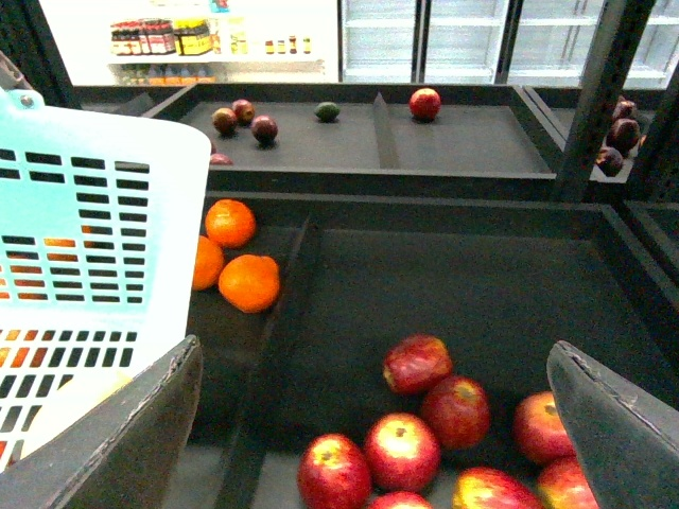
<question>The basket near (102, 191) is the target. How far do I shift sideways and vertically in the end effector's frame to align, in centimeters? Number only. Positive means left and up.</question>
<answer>[20.0, -5.2]</answer>
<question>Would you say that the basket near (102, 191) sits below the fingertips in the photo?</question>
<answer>no</answer>
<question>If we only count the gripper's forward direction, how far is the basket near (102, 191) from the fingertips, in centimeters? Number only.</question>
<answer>24.3</answer>
